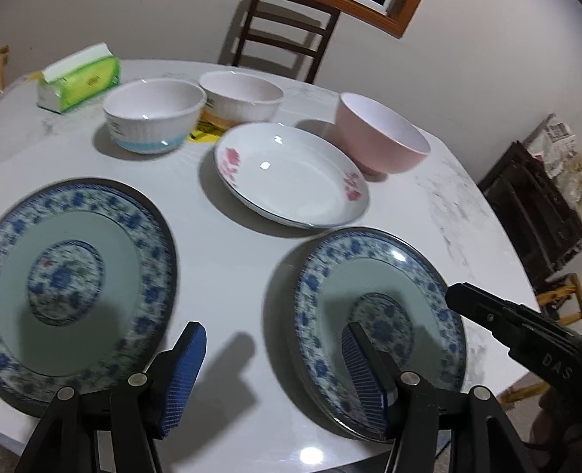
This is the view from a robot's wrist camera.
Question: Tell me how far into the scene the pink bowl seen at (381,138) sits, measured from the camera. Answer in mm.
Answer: 291 mm

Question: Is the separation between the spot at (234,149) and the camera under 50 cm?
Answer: yes

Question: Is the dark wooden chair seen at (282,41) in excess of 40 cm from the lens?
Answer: yes

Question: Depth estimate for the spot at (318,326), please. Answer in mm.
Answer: 189 mm

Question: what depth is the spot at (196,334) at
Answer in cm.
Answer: 9.9 cm

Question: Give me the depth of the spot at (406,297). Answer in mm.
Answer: 241 mm

